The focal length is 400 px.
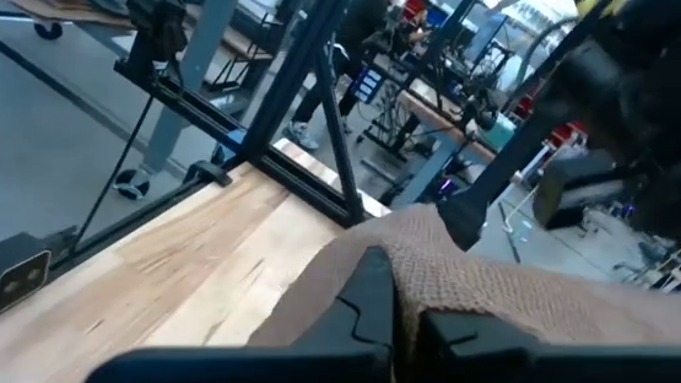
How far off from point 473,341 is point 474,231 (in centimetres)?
59.7

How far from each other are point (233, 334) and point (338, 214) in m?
0.326

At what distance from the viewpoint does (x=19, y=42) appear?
188.0 cm

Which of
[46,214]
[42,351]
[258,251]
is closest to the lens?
[42,351]

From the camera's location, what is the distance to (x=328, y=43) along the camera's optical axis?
24.06 inches

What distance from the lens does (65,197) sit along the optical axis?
135.0cm

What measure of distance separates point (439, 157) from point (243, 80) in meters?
1.093

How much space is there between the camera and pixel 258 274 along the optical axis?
491 millimetres

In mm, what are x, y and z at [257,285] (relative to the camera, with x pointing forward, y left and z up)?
(475, 99, -112)

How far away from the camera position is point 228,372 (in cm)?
3.4

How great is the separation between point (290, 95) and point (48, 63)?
6.017ft

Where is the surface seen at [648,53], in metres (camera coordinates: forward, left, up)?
(0.271, -0.214, 0.096)

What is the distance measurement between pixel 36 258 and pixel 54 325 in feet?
0.192

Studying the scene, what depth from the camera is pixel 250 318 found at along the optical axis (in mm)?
432

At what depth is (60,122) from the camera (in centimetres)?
162.4

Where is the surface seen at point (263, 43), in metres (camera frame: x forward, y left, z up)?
(1.746, 0.335, 0.644)

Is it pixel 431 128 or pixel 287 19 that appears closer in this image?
pixel 287 19

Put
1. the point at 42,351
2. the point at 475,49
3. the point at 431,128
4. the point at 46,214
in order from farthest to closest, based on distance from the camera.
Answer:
the point at 475,49, the point at 431,128, the point at 46,214, the point at 42,351

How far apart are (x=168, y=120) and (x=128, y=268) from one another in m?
1.161

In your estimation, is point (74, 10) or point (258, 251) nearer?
point (258, 251)

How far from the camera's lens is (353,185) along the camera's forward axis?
2.218ft

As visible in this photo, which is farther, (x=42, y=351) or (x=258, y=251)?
(x=258, y=251)

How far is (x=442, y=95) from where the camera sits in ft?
7.932
